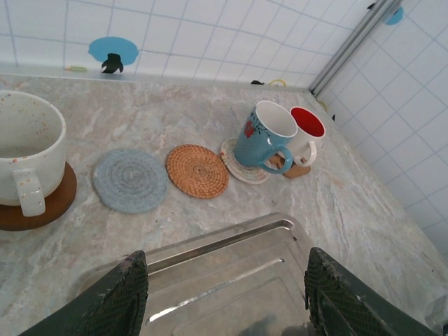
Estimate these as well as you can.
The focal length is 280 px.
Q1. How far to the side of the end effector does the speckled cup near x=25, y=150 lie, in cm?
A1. left: 24.6 centimeters

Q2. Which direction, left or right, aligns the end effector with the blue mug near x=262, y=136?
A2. right

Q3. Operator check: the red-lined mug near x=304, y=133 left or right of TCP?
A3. right

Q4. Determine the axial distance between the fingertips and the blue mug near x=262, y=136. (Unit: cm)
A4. 34.0 centimeters

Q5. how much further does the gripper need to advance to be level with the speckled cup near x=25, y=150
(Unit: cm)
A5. 23.7 centimeters

